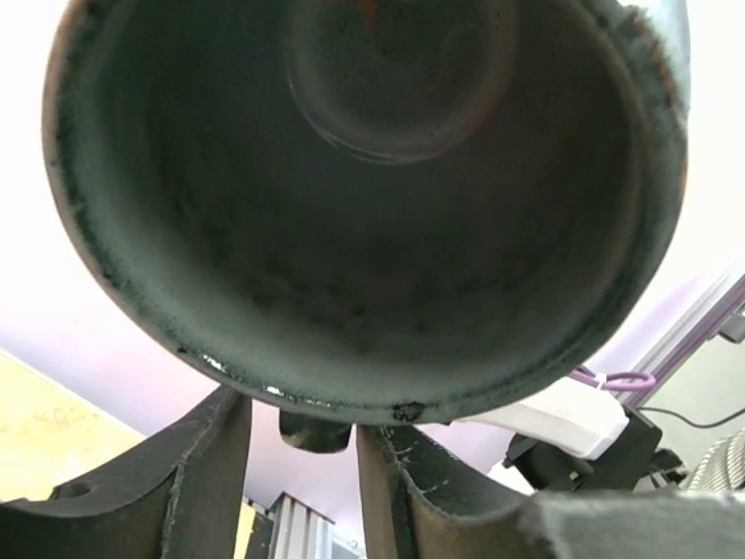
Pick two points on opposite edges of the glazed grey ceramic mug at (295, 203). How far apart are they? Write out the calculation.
Actual span ≈ 8.2 cm
Opposite edges: (57, 203), (679, 203)
Span in the image = 679 − 57 = 622 px
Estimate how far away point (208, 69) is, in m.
0.098
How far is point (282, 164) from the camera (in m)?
0.117
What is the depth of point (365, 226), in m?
0.120
